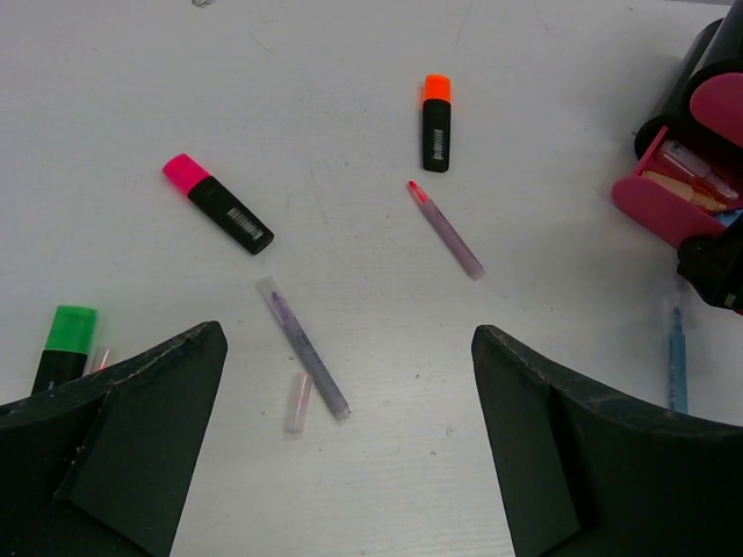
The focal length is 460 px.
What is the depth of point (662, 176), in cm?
42.1
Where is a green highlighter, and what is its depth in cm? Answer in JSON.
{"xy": [64, 345], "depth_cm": 30.3}
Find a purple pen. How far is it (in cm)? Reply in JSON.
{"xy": [304, 346], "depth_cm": 33.5}
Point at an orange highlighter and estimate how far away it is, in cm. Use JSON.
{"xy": [435, 122], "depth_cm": 42.4}
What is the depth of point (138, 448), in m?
0.096
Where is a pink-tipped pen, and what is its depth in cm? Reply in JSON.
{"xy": [446, 229], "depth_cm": 38.8}
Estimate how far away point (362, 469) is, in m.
0.313
